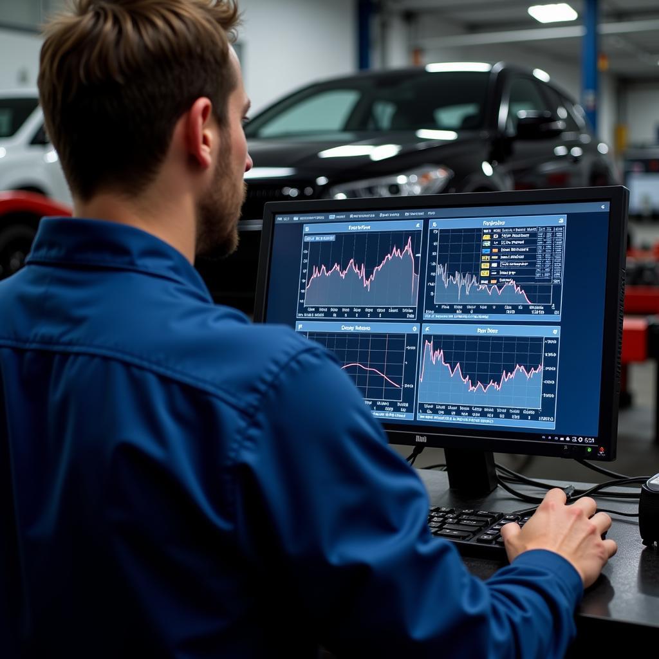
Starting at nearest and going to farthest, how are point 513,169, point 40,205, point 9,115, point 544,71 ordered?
1. point 513,169
2. point 40,205
3. point 9,115
4. point 544,71

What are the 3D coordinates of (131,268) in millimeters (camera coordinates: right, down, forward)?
(-192, -59, 894)

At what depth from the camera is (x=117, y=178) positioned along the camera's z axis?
3.05 feet

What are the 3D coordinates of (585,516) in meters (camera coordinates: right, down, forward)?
(0.33, 0.24, 1.20)

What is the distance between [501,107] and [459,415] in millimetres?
4125

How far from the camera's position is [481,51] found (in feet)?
56.4

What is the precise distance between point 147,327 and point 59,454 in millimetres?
140

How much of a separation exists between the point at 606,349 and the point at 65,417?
85 cm

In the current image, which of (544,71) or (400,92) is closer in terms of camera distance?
(400,92)

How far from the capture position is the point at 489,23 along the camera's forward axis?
1659cm

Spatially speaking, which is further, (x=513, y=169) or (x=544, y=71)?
(x=544, y=71)

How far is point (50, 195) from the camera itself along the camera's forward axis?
769 centimetres

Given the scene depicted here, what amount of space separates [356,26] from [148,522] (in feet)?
44.5

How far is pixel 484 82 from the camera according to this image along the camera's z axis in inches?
211

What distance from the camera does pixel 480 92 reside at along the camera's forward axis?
5301 millimetres

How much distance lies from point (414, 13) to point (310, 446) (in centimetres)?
1482

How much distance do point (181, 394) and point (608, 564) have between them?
695 millimetres

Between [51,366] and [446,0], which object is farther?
[446,0]

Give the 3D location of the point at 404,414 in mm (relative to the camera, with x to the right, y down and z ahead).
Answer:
(123, 139, 1513)

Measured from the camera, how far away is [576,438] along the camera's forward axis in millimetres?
1383

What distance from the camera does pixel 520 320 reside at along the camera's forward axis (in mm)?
1447

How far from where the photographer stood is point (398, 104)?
547 cm

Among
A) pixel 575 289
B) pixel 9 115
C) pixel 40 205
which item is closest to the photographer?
pixel 575 289
